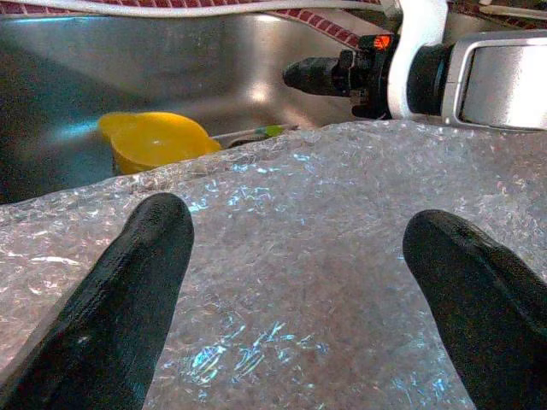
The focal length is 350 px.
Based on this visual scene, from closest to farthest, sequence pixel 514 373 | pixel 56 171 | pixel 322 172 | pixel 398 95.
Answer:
pixel 514 373
pixel 322 172
pixel 398 95
pixel 56 171

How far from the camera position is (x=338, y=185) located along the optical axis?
168 millimetres

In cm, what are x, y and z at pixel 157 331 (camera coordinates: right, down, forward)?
(-2.7, 2.9, 7.7)

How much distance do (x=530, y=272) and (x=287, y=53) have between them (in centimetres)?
49.4

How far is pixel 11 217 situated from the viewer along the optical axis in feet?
0.403

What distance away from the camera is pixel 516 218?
0.585ft

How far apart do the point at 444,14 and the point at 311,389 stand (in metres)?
0.256

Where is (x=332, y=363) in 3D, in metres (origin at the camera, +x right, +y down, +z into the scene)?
(0.019, 0.053, 0.114)

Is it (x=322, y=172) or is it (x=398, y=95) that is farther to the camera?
(x=398, y=95)

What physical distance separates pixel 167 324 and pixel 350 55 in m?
0.233

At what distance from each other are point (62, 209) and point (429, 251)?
0.415ft

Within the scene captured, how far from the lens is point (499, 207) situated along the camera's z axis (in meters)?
0.181

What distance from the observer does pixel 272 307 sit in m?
0.123

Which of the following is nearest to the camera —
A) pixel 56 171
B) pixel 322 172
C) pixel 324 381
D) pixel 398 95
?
pixel 324 381

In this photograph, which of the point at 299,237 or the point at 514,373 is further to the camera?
the point at 299,237

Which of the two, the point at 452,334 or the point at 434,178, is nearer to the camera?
the point at 452,334

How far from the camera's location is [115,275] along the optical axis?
2.57 inches

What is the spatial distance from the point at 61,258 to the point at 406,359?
12.6cm

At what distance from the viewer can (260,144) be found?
0.508ft

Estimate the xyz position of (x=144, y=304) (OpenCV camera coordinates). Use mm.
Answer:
(-27, 20, 70)

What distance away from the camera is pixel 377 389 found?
0.364 feet

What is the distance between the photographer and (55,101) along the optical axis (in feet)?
1.284

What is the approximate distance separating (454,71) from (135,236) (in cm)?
21.1
